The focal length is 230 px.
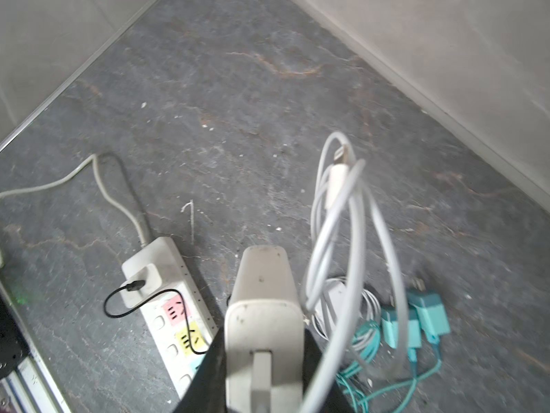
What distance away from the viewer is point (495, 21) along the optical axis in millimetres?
273

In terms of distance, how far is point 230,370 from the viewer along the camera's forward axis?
0.245ft

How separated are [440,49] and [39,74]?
0.744 m

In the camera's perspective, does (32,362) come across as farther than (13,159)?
No

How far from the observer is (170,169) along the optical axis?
1.305ft

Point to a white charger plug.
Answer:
[337,296]

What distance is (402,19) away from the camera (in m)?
0.344

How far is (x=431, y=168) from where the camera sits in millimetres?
365

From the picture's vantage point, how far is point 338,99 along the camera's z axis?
0.394 m

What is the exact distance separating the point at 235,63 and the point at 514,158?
1.544 feet

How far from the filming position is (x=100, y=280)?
14.82 inches

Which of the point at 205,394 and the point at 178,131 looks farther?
the point at 178,131

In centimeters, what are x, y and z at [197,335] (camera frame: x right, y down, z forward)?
(-11.0, 17.1, 32.3)

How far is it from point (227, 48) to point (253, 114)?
137 millimetres

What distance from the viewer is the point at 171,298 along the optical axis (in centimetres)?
33.3

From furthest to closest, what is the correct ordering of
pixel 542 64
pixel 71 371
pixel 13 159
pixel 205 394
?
pixel 13 159
pixel 71 371
pixel 542 64
pixel 205 394

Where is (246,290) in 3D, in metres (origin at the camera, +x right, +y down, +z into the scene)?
(-0.010, 0.028, 0.082)

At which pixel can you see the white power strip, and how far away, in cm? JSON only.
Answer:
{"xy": [165, 257], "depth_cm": 34.4}

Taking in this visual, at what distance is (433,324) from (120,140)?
558mm
